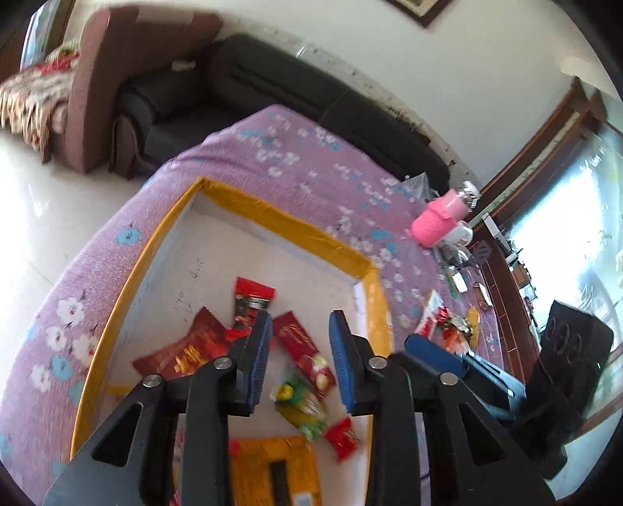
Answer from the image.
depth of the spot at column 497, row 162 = 1.366 metres
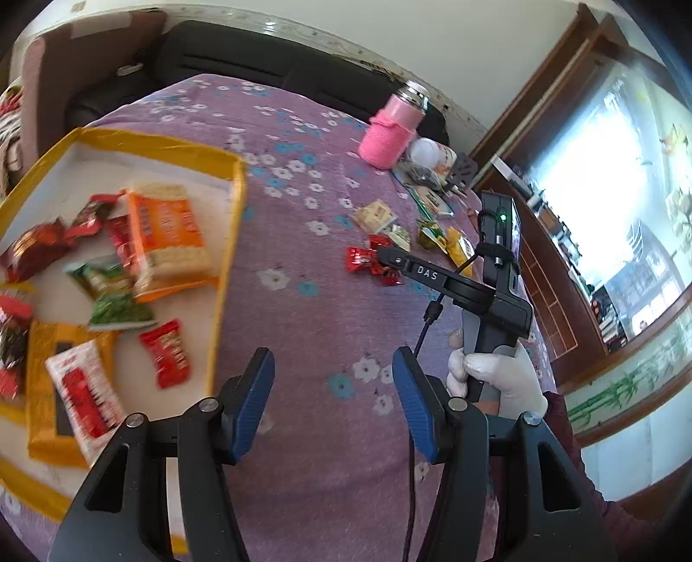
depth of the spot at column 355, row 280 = 0.272 metres
